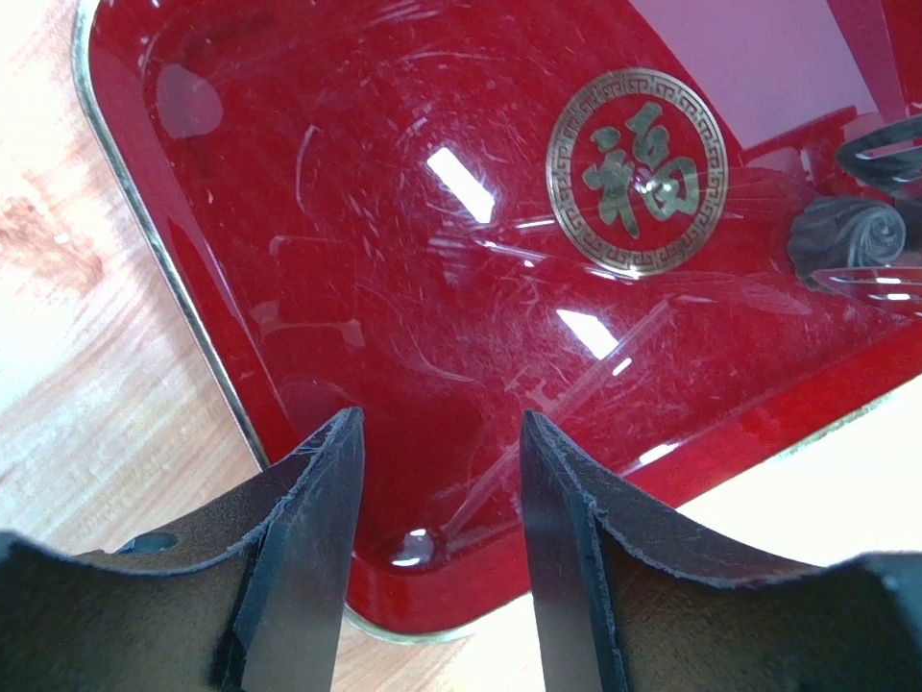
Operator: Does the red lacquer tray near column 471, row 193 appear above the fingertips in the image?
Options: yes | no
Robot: yes
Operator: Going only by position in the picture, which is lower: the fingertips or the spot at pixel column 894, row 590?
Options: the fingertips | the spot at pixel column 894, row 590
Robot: the spot at pixel column 894, row 590
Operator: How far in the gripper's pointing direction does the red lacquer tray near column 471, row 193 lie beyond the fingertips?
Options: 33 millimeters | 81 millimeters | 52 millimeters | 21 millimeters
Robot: 52 millimeters
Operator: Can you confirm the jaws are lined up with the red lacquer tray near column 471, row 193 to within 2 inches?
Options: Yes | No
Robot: Yes
